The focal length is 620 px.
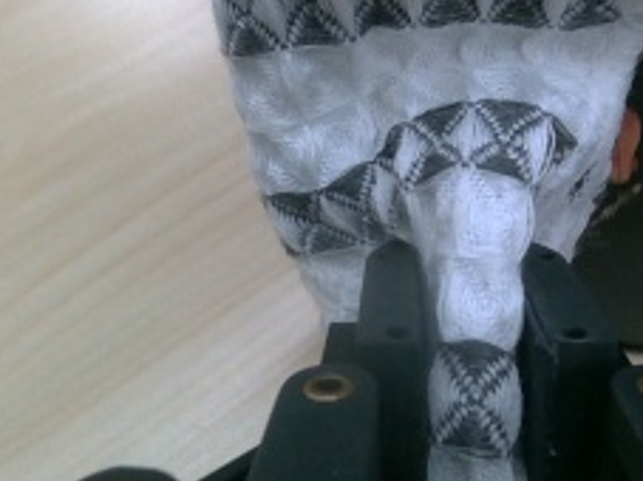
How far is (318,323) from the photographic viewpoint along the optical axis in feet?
0.684

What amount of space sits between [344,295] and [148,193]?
0.456 ft

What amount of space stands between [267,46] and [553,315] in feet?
0.200

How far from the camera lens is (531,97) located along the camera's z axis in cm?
9.1

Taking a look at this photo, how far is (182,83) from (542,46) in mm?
192

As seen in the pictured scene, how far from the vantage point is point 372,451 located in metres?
0.060

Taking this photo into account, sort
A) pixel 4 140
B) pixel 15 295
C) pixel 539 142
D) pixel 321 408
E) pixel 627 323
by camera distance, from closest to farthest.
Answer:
pixel 321 408
pixel 539 142
pixel 627 323
pixel 15 295
pixel 4 140

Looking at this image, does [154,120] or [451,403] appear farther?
[154,120]

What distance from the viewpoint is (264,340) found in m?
0.206

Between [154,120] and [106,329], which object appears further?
[154,120]

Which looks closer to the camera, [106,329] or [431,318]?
[431,318]

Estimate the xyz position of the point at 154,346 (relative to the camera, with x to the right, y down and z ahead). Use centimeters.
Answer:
(-5.3, 3.5, 20.7)

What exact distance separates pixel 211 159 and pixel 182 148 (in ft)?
0.040

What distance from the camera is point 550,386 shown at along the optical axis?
7.3 cm

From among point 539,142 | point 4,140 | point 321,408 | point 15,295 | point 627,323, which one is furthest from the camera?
point 4,140

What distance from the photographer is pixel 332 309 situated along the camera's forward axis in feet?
0.393

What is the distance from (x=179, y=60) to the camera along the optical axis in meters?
0.264

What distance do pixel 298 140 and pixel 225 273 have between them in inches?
4.72

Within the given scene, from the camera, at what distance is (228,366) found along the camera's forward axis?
0.203 m

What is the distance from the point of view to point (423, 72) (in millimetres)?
97

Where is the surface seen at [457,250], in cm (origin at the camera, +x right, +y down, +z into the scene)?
(1.9, 0.1, 8.4)

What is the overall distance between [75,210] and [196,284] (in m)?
0.054

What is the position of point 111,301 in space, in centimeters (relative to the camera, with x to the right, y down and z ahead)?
(-6.9, 2.0, 21.6)
